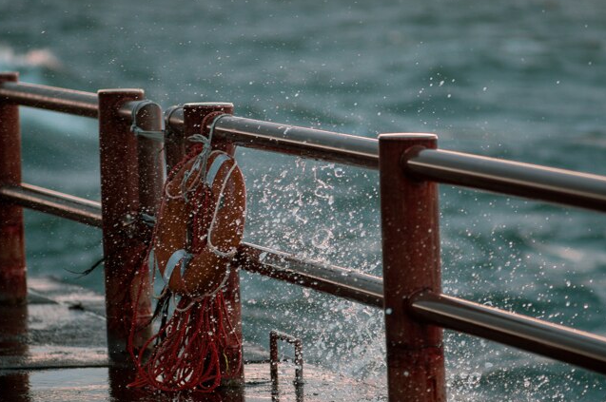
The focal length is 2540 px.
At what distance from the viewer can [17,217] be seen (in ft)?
39.2

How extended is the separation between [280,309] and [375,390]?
35.0 feet

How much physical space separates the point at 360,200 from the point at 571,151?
71.9 feet

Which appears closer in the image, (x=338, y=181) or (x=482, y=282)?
(x=482, y=282)

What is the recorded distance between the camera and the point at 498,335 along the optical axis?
6312 mm

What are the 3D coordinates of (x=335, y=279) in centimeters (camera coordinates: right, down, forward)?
(10, 24, 758)

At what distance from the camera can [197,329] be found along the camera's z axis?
8.51 metres

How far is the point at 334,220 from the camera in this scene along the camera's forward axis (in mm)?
27857

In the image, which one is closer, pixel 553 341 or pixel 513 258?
pixel 553 341

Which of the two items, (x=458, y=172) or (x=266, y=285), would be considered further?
(x=266, y=285)

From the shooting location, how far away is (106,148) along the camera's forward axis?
31.9ft

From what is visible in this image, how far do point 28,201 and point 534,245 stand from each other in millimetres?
22338

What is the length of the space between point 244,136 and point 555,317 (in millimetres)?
18051

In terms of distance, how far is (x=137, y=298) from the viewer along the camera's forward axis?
979 centimetres

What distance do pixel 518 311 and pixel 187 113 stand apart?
54.0 ft

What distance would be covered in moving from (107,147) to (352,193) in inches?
889

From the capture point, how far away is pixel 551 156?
5078cm

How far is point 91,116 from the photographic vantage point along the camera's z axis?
10.1 meters

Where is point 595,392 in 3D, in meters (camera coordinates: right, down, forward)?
(2.44, 1.60, 21.16)

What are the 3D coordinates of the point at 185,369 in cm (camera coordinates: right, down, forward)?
(-40, 57, 865)

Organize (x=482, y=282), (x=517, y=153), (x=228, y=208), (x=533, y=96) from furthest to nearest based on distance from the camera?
(x=533, y=96), (x=517, y=153), (x=482, y=282), (x=228, y=208)

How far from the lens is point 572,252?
1301 inches

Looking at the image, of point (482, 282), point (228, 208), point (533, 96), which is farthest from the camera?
point (533, 96)
